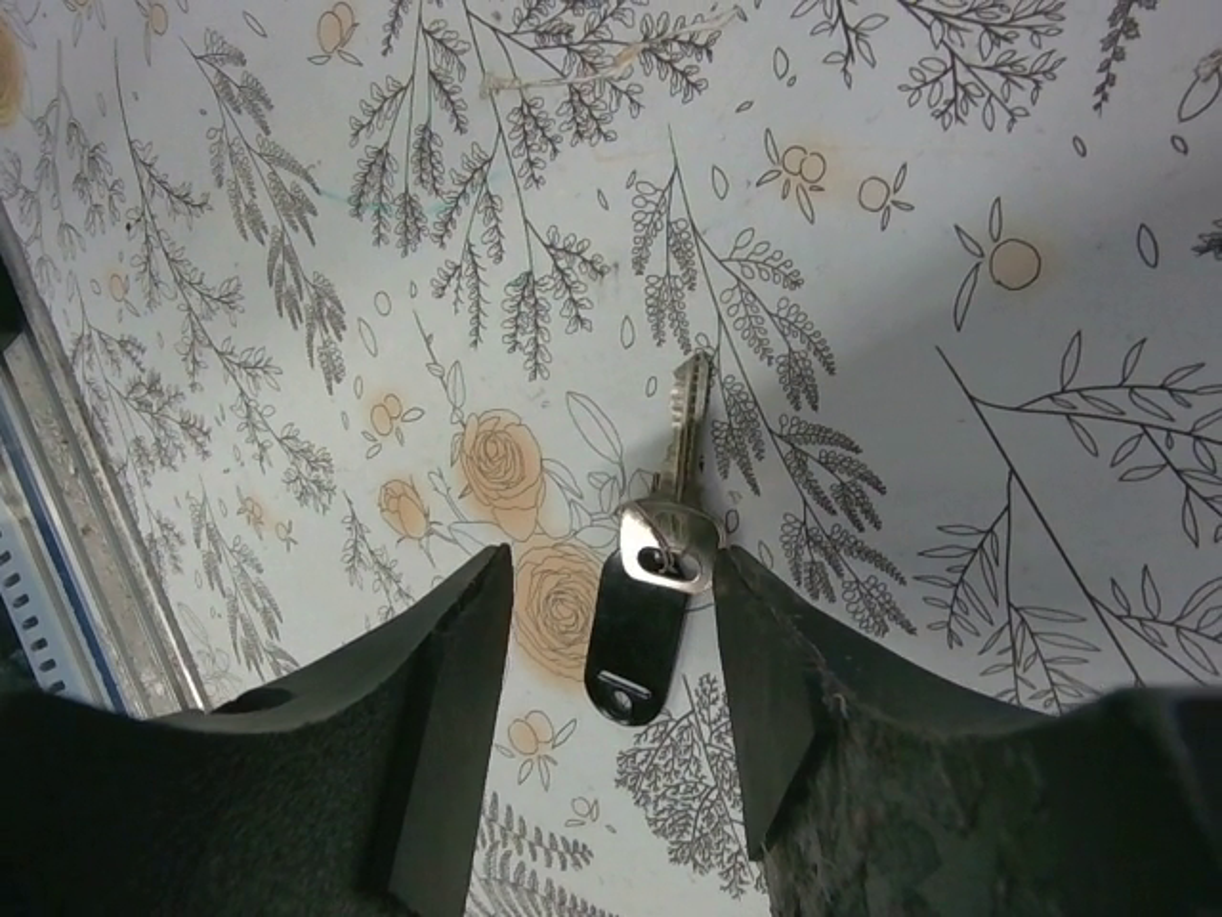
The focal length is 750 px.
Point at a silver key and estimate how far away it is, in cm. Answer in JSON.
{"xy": [673, 539], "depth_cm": 17.0}
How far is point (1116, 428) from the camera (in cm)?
12.6
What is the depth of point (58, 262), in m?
0.275
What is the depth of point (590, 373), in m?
0.174
